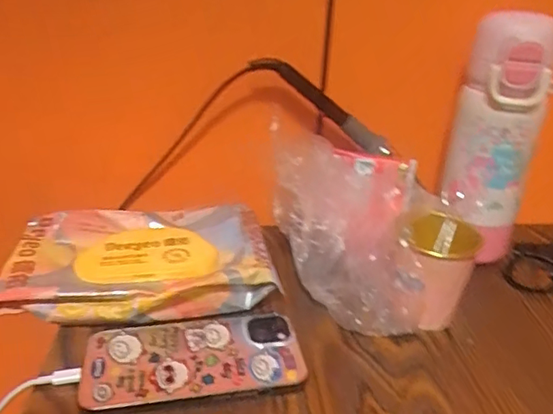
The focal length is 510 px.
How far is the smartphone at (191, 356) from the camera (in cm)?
36.5
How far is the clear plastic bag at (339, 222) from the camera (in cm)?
42.3
